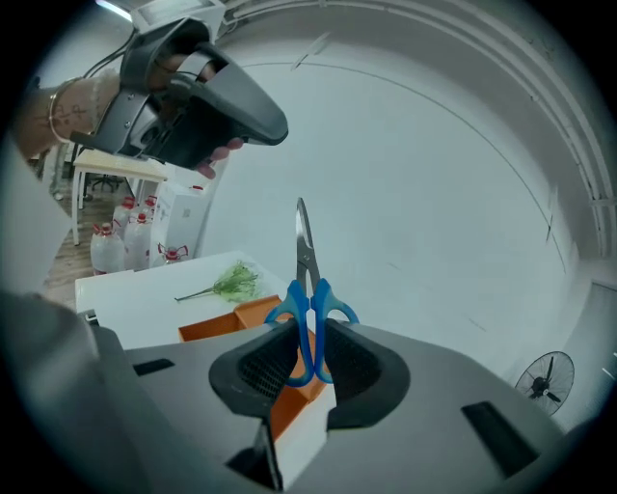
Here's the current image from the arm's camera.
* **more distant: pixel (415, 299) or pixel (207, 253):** pixel (207, 253)
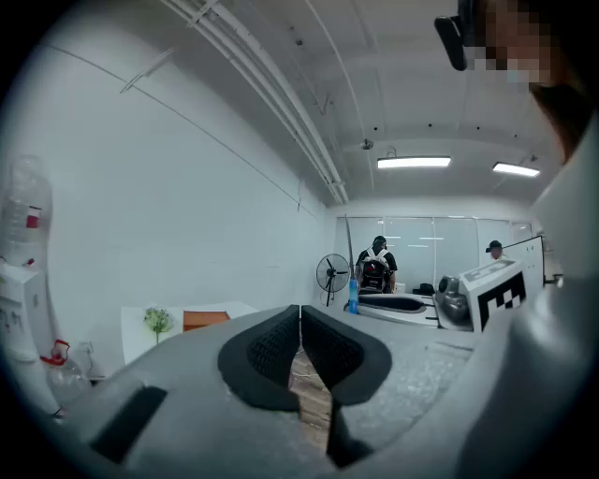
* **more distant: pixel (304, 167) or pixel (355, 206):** pixel (355, 206)
